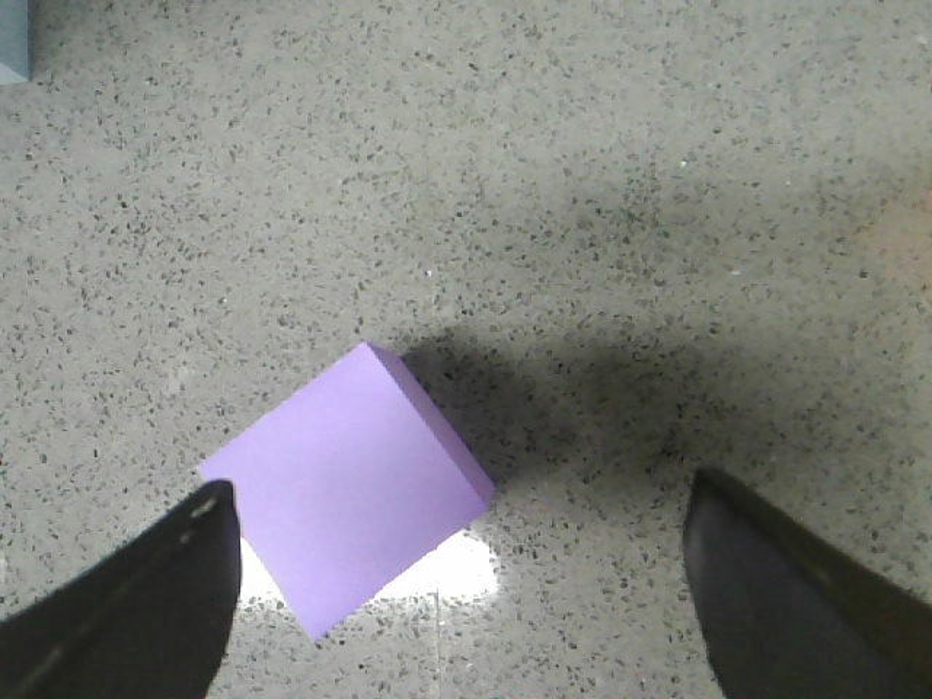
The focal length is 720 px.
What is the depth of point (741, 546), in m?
0.096
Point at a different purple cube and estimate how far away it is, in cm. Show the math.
Position in the image: (345, 484)
Endpoints: (283, 402), (409, 568)
Apparent size = √((409 - 283)² + (568 - 402)²) = 208 px
Real size ≈ 5.8 cm
Distance from the camera = focal length · real size / apparent size = 720 · 5.8 / 208 = 20.1 cm
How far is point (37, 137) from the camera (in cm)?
28.6
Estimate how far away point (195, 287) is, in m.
0.274
